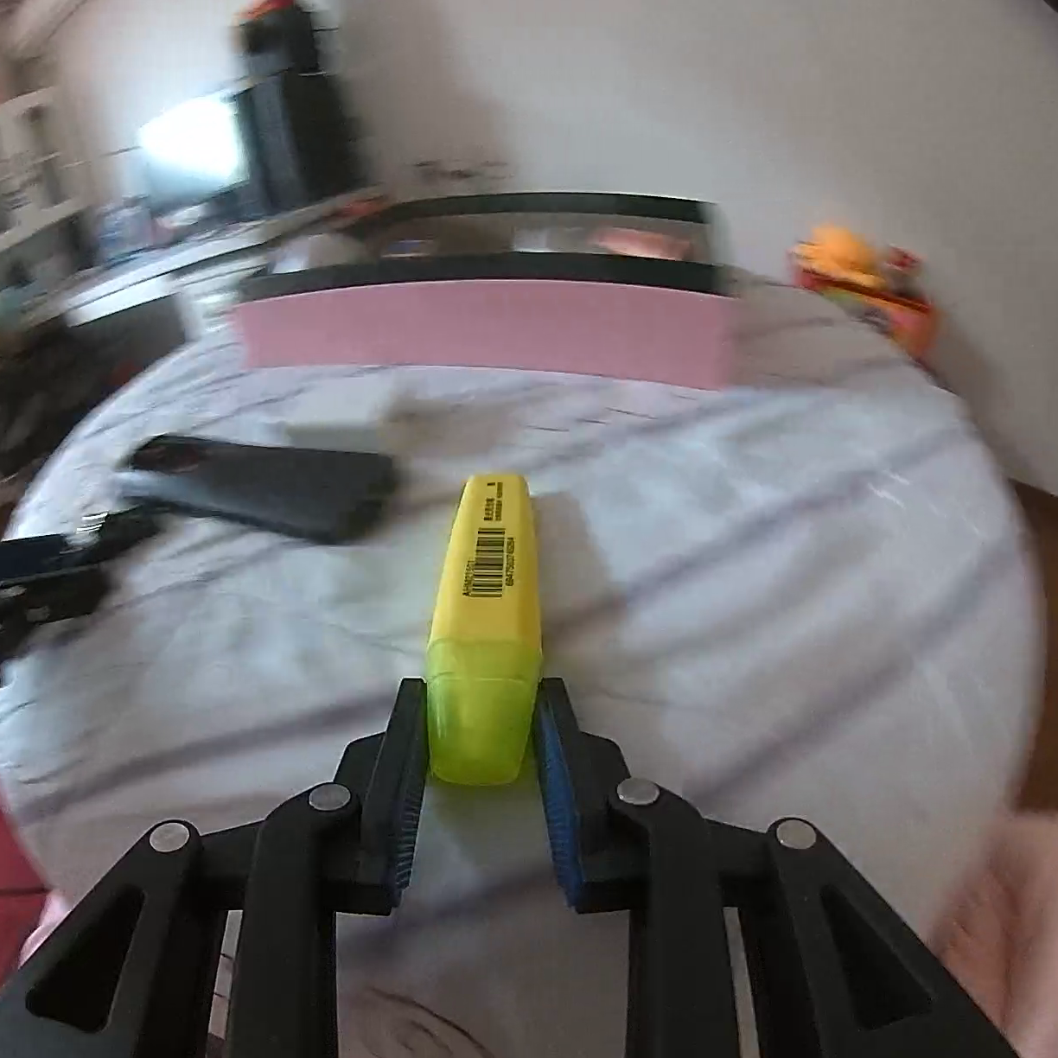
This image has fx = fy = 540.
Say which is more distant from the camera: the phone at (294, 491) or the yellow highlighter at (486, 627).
the phone
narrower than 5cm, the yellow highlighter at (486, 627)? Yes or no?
yes
